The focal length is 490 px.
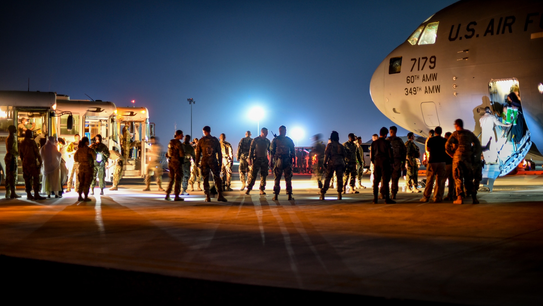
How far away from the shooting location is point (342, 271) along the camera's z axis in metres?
4.70

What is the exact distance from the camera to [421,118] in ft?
47.7

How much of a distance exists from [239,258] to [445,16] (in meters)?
10.7

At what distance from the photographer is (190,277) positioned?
4589mm

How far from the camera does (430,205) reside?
33.5 feet

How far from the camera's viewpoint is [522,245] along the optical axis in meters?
5.75

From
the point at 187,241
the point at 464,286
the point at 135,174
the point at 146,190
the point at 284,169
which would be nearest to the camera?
the point at 464,286

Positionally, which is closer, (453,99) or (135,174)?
(453,99)

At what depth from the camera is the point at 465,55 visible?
1257 centimetres

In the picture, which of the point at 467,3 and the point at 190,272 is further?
the point at 467,3

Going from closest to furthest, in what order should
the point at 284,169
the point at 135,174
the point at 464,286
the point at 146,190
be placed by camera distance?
the point at 464,286
the point at 284,169
the point at 146,190
the point at 135,174

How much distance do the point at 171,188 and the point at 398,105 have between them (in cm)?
741

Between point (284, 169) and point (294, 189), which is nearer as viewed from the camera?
point (284, 169)

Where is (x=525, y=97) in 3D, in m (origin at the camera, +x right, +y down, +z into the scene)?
(5.99, -1.30, 11.51)

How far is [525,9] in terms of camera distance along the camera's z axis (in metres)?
11.5

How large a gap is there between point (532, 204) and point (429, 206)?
2.02m

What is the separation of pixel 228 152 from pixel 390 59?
571 centimetres

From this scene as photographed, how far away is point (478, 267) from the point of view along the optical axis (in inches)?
187

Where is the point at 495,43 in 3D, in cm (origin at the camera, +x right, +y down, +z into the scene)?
(545, -266, 1192)

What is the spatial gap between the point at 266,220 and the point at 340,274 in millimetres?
3598

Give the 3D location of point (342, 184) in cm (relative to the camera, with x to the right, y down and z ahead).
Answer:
(177, 77, 1216)

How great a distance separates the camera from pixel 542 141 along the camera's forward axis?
40.2 ft

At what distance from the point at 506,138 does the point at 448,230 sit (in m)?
6.61
